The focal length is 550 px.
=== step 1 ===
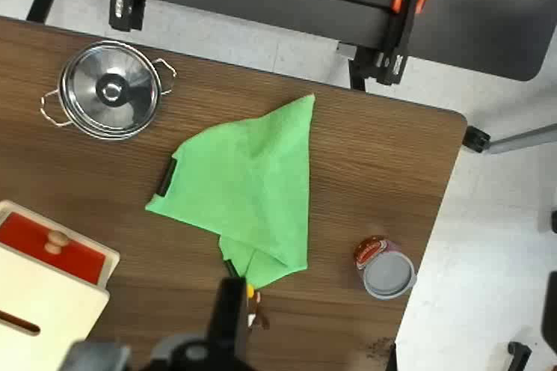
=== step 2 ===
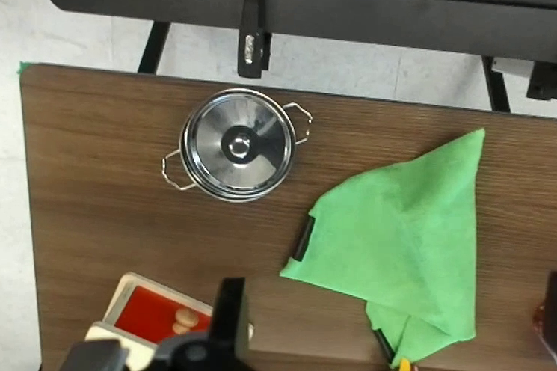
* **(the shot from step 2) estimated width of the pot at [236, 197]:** 9.4cm.
